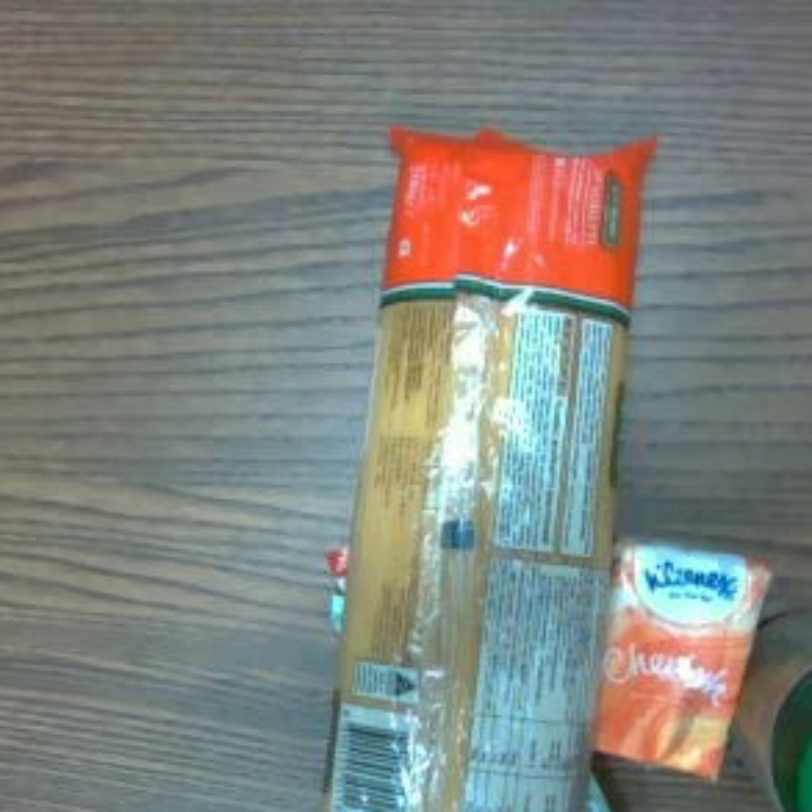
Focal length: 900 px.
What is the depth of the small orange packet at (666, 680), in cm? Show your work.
Physical size ~ 7.4 cm
Edge pixels: (648, 762), (695, 549)
Apparent size = sqrt((695 - 648)**2 + (762 - 549)**2) = 218 px
Depth = focal length * physical size / apparent size = 900 * 7.4 / 218 = 30.6 cm
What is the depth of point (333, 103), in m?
0.325
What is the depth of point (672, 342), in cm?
31.6
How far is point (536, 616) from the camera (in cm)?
27.2
